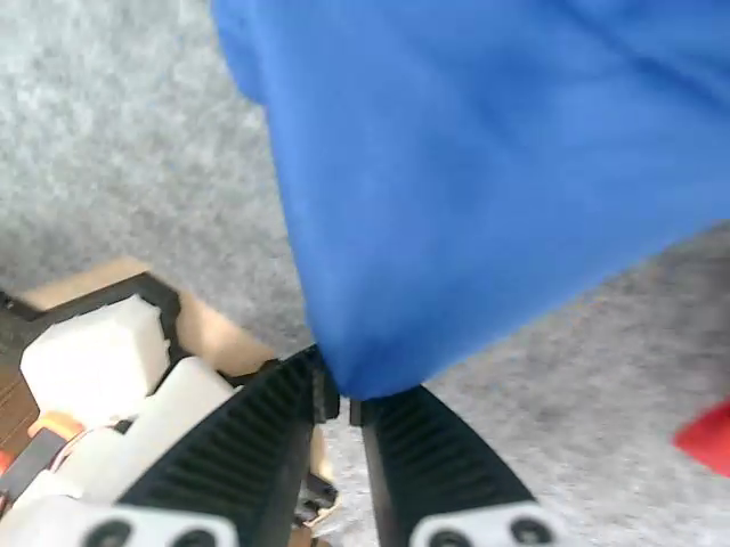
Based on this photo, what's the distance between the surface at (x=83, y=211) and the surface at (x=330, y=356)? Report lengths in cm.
9 cm
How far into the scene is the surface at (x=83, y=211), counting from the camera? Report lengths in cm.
16 cm
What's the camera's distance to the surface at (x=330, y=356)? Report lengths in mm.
133 mm
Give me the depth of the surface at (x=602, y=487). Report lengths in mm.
179 mm
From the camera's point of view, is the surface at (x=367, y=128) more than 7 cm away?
yes
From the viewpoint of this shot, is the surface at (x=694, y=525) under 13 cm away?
no
